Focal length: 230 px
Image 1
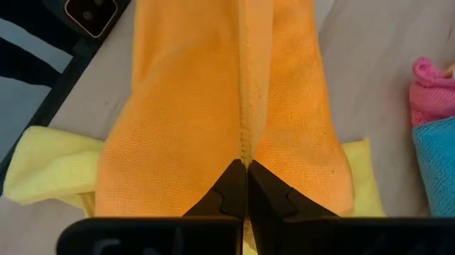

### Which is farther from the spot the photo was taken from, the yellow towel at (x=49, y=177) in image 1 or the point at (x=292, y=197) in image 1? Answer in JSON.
{"estimate": "yellow towel at (x=49, y=177) in image 1"}

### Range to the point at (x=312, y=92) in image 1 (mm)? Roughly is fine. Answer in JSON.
{"estimate_mm": 198}

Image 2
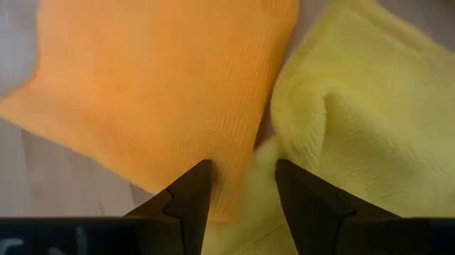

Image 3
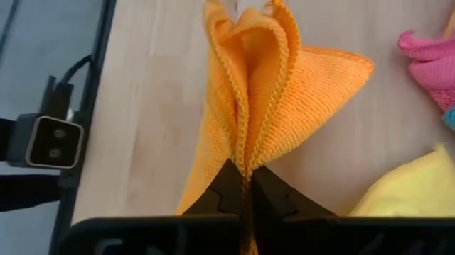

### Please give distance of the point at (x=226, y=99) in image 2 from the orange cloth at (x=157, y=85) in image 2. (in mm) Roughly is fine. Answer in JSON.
{"estimate_mm": 43}

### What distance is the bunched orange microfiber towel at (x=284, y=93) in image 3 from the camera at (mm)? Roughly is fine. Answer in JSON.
{"estimate_mm": 102}

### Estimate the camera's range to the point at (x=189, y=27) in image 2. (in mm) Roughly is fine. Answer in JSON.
{"estimate_mm": 126}

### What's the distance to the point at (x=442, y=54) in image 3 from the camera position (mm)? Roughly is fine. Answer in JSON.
{"estimate_mm": 149}

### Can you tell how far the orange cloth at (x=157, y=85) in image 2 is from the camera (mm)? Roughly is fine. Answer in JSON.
{"estimate_mm": 131}

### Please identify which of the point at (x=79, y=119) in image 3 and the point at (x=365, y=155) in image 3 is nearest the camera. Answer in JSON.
{"estimate": "point at (x=365, y=155) in image 3"}

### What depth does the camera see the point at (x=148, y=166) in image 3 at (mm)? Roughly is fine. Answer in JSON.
{"estimate_mm": 210}

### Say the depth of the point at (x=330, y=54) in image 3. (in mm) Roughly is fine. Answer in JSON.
{"estimate_mm": 116}

